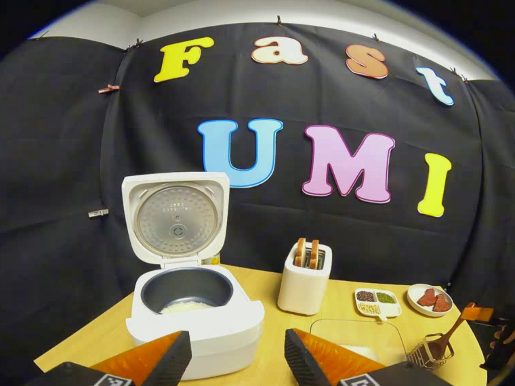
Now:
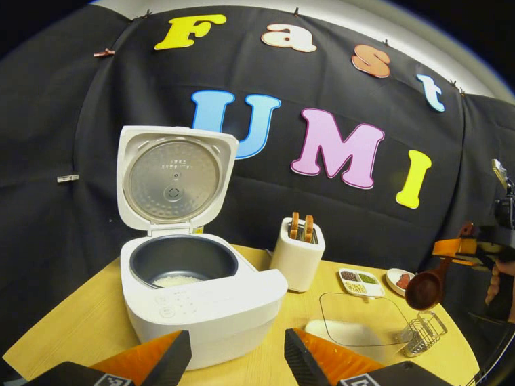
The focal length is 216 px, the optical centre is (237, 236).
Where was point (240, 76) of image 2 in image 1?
[239, 101]
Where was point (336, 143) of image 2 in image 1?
[345, 159]
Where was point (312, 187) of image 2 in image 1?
[327, 208]
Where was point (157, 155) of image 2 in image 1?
[157, 201]
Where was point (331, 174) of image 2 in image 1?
[344, 192]
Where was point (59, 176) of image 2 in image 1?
[90, 211]
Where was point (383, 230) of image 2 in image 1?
[407, 244]
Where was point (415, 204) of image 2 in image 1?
[439, 211]
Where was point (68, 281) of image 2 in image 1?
[105, 302]
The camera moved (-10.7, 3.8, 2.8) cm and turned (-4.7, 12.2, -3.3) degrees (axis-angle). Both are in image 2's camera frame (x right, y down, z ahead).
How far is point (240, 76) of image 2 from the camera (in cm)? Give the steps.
Match in image 1: (239, 101)
Lens distortion: too large to triangulate
Estimated depth ≈ 59.4 cm
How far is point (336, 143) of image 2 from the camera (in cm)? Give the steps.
Match in image 1: (345, 159)
Lens distortion: too large to triangulate
Estimated depth ≈ 67.5 cm
